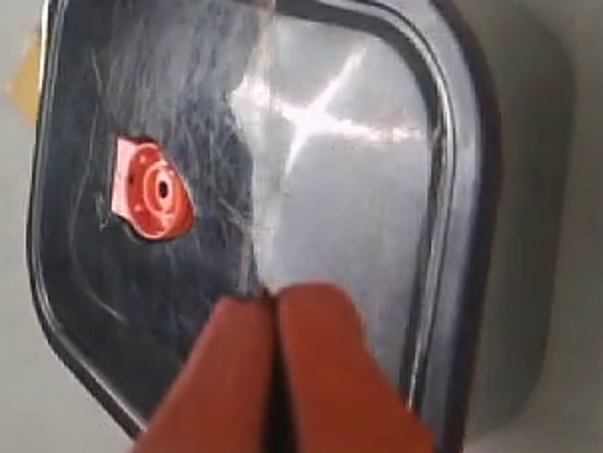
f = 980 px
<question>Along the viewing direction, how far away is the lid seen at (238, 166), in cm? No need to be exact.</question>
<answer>28 centimetres.</answer>
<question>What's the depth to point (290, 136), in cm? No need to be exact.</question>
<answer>26 centimetres.</answer>
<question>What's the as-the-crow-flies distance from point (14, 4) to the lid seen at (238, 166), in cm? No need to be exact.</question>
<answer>35 centimetres.</answer>
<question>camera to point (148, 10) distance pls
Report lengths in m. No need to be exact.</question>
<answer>0.31 metres.</answer>
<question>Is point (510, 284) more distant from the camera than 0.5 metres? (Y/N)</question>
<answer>N.</answer>
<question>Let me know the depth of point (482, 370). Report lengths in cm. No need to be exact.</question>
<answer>26 centimetres.</answer>
